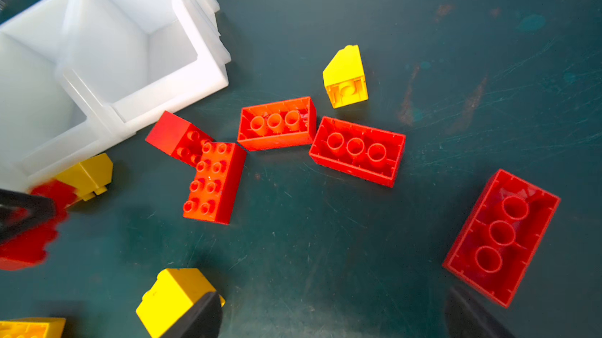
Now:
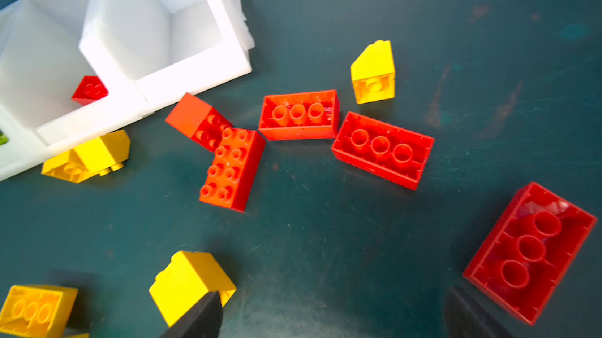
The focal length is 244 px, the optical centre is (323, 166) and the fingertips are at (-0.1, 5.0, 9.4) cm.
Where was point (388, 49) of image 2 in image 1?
[356, 53]
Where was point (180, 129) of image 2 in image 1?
[161, 147]
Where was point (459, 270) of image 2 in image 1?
[438, 261]
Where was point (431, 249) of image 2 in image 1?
[411, 243]
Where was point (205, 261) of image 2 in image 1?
[191, 277]
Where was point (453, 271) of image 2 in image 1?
[433, 263]
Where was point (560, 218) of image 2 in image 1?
[528, 202]
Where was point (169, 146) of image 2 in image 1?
[152, 165]
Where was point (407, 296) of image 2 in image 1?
[392, 292]
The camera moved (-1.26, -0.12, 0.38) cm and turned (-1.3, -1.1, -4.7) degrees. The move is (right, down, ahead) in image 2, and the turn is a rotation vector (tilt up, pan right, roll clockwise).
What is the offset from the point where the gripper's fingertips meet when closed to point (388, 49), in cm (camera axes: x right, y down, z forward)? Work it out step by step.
Match in image 1: (356, 53)
Lens distortion: small
Without the rotation = (356, 53) rotated by (1.3, 1.1, 4.7) degrees = (371, 49)
Parallax in x = 371 - 388 = -17 px
Pixels from centre = 371 - 323 = 48 px
Depth = (focal length * move right - pixels from centre * move ahead) / parallax = (244 * (-1.26) - 48 * 0.38) / (-17) = (-307.44 - 18.24) / (-17) = -325.68 / (-17) = 19.2 cm
Right of the camera: about 5.1 cm
Down from the camera: about -8.6 cm
Offset = (right, down, depth) - fingertips = (5.1, -8.6, 19.2) - (-0.1, 5.0, 9.4) = (5.2, -13.6, 9.8) cm
Would the fingertips close on that exact spot? no
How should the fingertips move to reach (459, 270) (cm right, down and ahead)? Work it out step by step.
Match in image 1: (438, 261)
Lens distortion: small
Without the rotation = (438, 261) rotated by (1.3, 1.1, 4.7) degrees = (435, 265)
Parallax in x = 435 - 459 = -24 px
Pixels from centre = 435 - 323 = 112 px
Depth = (focal length * move right - pixels from centre * move ahead) / parallax = (244 * (-1.26) - 112 * 0.38) / (-24) = (-307.44 - 42.56) / (-24) = -350 / (-24) = 14.6 cm
Right of the camera: about 8.2 cm
Down from the camera: about 5.9 cm
Offset = (right, down, depth) - fingertips = (8.2, 5.9, 14.6) - (-0.1, 5.0, 9.4) = (8.3, 0.9, 5.2) cm
Would the fingertips close on that exact spot? no
